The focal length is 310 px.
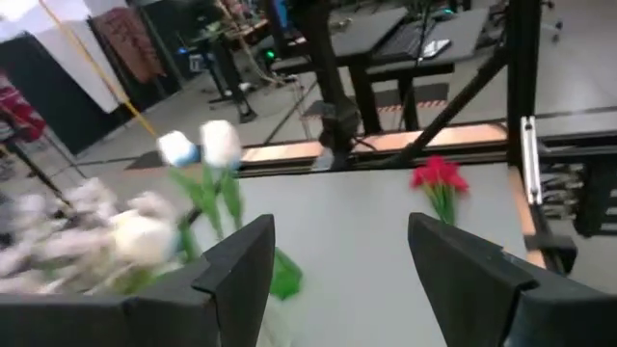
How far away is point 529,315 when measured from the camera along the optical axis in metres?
0.054

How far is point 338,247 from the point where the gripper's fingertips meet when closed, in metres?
0.489

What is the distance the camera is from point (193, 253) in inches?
11.26

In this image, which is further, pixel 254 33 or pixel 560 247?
pixel 254 33

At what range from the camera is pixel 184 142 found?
1.312ft

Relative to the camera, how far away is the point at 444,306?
0.271 feet

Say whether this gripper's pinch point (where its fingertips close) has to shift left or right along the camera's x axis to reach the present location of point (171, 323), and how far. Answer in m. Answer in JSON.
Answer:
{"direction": "left", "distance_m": 0.030}

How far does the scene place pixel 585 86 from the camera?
2423 millimetres

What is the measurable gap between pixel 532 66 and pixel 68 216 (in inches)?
25.89

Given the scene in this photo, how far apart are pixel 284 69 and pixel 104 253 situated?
1291mm

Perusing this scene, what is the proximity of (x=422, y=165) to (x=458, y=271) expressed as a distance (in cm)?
65.9

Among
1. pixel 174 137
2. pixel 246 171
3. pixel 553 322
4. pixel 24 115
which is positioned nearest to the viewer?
pixel 553 322

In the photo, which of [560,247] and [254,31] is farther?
[254,31]

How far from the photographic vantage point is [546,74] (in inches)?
108.80

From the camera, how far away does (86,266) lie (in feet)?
0.666

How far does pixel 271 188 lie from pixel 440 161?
41.2 centimetres

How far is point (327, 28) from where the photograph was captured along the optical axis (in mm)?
614

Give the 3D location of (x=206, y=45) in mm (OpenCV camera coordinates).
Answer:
(-1387, -1740, 4129)

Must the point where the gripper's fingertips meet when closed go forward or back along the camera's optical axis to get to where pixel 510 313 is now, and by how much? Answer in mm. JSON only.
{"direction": "back", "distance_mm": 51}

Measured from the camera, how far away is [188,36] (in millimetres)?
4327

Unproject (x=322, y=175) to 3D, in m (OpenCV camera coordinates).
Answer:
(0.028, -0.002, 0.788)

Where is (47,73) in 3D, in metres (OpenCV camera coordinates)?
(-3.640, -1.423, 4.271)

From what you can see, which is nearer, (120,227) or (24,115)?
(120,227)

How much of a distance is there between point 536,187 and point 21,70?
5615 millimetres

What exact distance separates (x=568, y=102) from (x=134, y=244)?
299.7 centimetres

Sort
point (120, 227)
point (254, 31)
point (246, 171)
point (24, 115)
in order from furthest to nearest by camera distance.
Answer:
point (254, 31), point (24, 115), point (246, 171), point (120, 227)

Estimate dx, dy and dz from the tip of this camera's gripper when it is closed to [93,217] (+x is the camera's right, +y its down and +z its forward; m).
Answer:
(-0.172, 0.011, 0.120)
